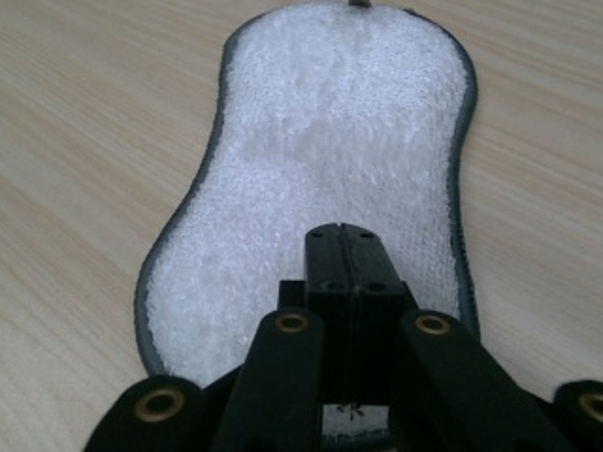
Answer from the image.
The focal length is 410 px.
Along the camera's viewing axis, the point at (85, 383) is 0.122m out.
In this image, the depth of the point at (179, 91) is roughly 0.174m.
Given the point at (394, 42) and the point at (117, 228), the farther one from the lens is the point at (394, 42).
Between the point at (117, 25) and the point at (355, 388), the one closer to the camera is the point at (355, 388).
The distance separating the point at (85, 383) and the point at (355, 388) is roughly 0.089m.
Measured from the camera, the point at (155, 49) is 0.186m away.
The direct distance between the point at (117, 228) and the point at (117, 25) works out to 0.113m.
